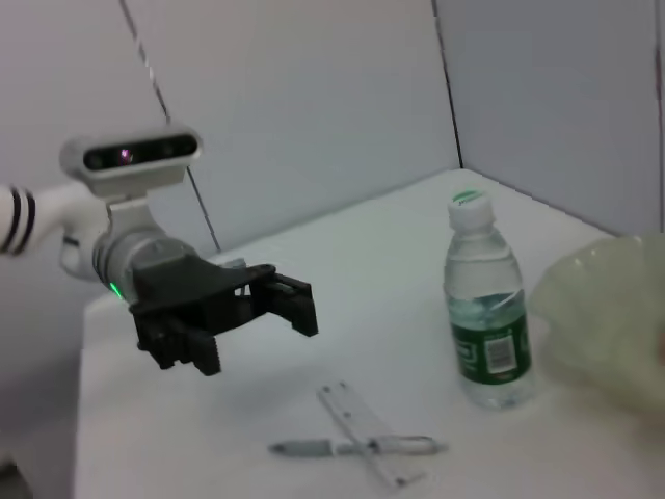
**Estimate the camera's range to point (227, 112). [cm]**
85.8 centimetres.

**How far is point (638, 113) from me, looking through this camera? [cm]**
60.4 centimetres.

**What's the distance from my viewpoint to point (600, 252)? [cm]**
58.1 centimetres.

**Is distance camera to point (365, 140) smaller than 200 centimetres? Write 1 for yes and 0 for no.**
1

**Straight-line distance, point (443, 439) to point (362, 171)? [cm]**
52.7 centimetres.

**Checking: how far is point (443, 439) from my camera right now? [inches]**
19.4 inches.

